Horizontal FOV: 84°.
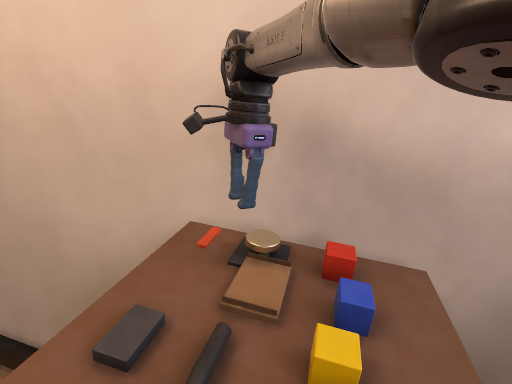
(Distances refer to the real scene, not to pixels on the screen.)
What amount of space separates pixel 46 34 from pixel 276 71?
655mm

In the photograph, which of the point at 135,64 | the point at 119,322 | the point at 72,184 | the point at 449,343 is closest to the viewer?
the point at 119,322

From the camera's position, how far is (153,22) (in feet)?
1.931

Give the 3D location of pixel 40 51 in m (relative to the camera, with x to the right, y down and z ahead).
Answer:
(-0.517, -0.337, 0.682)

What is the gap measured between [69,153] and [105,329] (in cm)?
57.3

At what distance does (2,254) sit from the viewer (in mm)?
969

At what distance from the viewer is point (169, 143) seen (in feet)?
2.185

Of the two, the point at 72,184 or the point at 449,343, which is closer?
the point at 449,343

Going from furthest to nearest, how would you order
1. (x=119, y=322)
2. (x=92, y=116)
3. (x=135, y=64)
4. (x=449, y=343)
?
(x=92, y=116) → (x=135, y=64) → (x=449, y=343) → (x=119, y=322)

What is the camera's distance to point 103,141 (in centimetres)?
71.4

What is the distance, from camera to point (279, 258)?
1.730 feet

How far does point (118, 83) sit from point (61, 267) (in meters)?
0.632

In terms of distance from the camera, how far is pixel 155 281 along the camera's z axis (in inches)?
17.68

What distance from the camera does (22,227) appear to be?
0.898 m

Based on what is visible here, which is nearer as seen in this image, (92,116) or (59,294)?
(92,116)

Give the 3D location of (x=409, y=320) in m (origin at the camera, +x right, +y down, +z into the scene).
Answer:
(0.226, 0.189, 0.418)

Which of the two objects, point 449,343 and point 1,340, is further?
point 1,340

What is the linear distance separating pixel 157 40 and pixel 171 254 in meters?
0.443

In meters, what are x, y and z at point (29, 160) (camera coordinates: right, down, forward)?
(-0.639, -0.089, 0.801)

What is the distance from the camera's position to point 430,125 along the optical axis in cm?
51.3

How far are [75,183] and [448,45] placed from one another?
0.875 meters

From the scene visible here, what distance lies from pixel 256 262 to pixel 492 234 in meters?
0.454

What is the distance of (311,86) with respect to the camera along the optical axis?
1.791 feet
